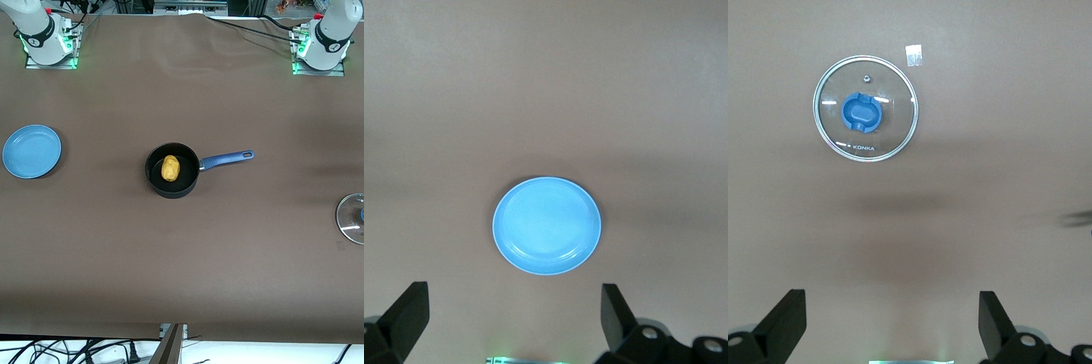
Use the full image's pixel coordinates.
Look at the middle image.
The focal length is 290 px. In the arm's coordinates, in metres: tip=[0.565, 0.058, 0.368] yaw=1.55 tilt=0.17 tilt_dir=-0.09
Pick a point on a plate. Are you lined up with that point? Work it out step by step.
Plate: pixel (547, 224)
Spot straight below the gripper: (531, 157)
Error right in the image ≈ 0.028 m
Error up in the image ≈ -0.127 m
Image right, in the arm's axes = (cos(yaw), sin(yaw)) = (cos(1.55), sin(1.55)) = (0.021, 1.000)
Image up, in the arm's axes = (-sin(yaw), cos(yaw)) = (-1.000, 0.021)
Move = error right * image right + error up * image up = 0.028 * (0.021, 1.000) + (-0.127) * (-1.000, 0.021) = (0.128, 0.025) m
Goal = tip + move = (0.565, 0.058) + (0.128, 0.025) = (0.693, 0.083) m
Distance to move = sqrt(0.128^2 + 0.025^2) = 0.130 m
Lined up (within 0.02 m)? 0.130 >= 0.02, so no
